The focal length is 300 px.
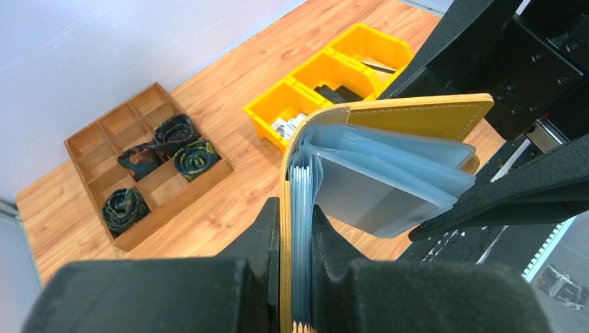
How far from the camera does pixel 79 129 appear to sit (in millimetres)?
717

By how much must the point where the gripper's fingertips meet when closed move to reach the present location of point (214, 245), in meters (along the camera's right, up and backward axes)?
(-0.159, -0.123, -0.410)

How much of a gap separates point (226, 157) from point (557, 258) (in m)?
0.588

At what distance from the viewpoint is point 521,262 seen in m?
0.460

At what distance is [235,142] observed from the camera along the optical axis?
2.232 ft

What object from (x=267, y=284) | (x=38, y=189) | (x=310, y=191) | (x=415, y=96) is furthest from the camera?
(x=38, y=189)

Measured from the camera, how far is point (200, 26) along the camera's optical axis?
0.772 meters

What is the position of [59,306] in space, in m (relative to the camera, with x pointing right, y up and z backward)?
(-0.026, -0.015, -0.032)

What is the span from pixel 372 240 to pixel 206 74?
2.047 feet

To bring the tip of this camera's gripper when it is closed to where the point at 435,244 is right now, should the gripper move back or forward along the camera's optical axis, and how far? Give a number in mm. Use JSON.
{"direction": "forward", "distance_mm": 351}

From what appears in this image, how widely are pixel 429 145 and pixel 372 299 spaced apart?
0.325ft

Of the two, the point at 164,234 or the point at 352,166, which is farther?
the point at 164,234

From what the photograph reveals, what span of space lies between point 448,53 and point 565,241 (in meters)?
0.512

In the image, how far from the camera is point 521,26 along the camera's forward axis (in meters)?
0.137

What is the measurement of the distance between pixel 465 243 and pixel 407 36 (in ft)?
1.799

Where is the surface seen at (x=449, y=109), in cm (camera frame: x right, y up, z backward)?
(5.8, 2.3, -11.6)

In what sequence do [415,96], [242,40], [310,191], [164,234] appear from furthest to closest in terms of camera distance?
[242,40] > [164,234] > [415,96] > [310,191]

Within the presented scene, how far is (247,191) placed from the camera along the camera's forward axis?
610 mm

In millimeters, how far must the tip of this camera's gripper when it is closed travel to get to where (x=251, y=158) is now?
514

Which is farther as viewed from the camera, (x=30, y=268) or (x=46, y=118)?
(x=46, y=118)

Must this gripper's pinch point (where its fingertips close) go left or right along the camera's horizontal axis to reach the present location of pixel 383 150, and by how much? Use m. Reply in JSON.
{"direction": "right", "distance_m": 0.032}

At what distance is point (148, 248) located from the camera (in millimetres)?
576

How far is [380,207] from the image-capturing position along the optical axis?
5.00 inches

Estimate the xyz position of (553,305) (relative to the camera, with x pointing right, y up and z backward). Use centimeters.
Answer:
(36.4, -19.5, -42.5)

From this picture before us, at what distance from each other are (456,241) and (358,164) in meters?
0.469

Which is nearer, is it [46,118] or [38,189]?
[46,118]

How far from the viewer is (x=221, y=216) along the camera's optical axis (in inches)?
23.16
